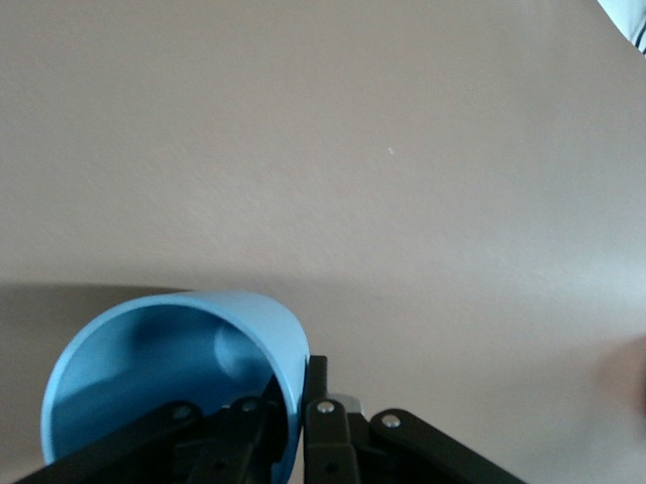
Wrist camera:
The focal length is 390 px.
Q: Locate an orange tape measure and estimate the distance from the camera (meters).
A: I can't tell, because I don't see any orange tape measure.
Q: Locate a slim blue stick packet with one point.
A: This image doesn't seem to have a slim blue stick packet in it.
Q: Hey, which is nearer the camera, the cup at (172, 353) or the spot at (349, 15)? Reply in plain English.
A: Looks like the cup at (172, 353).
